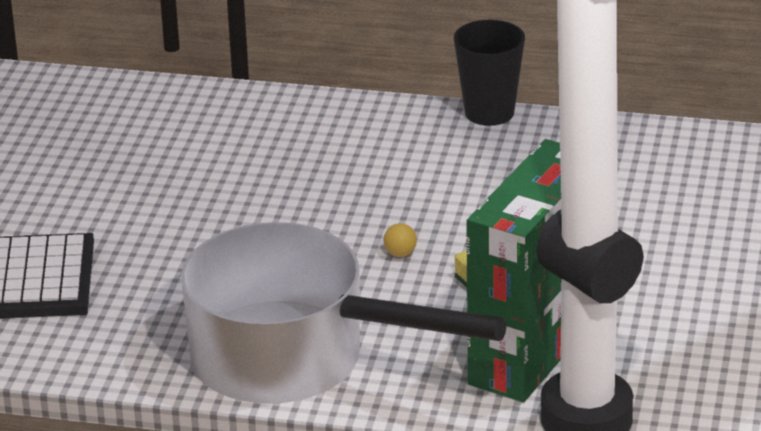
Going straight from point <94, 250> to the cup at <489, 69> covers 0.47 metres.
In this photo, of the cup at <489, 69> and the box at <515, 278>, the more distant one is the cup.
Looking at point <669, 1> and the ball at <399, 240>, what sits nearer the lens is the ball at <399, 240>.
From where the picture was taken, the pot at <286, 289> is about 2.65 metres away.
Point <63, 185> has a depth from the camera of 2.85 metres.
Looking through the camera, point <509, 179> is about 2.49 metres away.
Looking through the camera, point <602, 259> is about 2.34 metres away.
